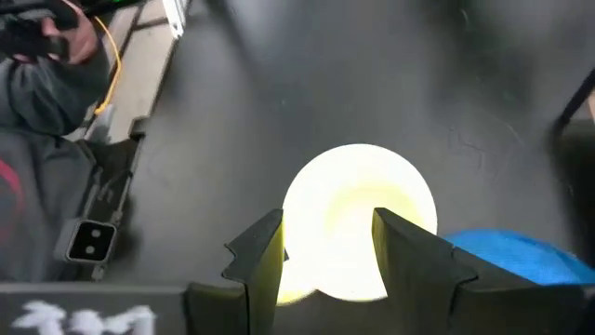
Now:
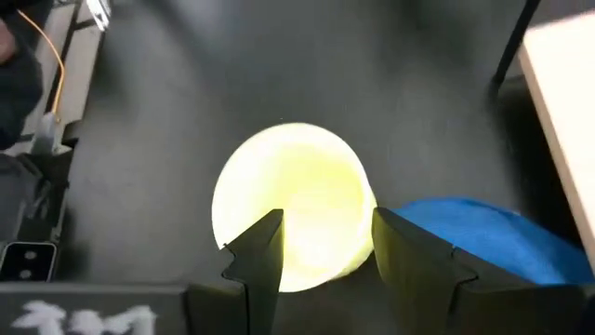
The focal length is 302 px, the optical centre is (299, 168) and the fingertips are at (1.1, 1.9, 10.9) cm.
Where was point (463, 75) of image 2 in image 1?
[525, 114]
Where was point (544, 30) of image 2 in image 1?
out of view
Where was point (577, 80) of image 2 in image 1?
out of view
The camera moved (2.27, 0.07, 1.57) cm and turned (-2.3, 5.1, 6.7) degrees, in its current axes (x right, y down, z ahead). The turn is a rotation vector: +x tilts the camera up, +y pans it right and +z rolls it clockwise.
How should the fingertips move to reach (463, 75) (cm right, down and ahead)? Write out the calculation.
Match in image 1: (525, 114)
Lens distortion: small
Without the rotation = (525, 114) rotated by (2.3, -5.1, -6.7) degrees = (480, 82)
Parallax in x = 480 − 463 = 17 px
Pixels from centre = 480 − 299 = 181 px
Depth = (focal length × move right − pixels from centre × move ahead) / parallax = (302 × 2.27 − 181 × 1.57) / 17 = (685.54 − 284.17) / 17 = 401.37 / 17 = 23.6 cm
Right of the camera ≈ 13.0 cm
Down from the camera ≈ -7.3 cm
Offset = (right, down, depth) − fingertips = (13.0, -7.3, 23.6) − (1.1, 1.9, 10.9) = (11.9, -9.2, 12.7) cm
Between the fingers? no
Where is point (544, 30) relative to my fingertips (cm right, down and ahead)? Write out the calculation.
Match in image 1: out of view, so can't triangulate
Depth ≈ 17.7 cm
Right of the camera ≈ 14.5 cm
Down from the camera ≈ -8.2 cm
Offset = (right, down, depth) − fingertips = (14.5, -8.2, 17.7) − (1.1, 1.9, 10.9) = (13.4, -10.1, 6.8) cm
Between the fingers? no
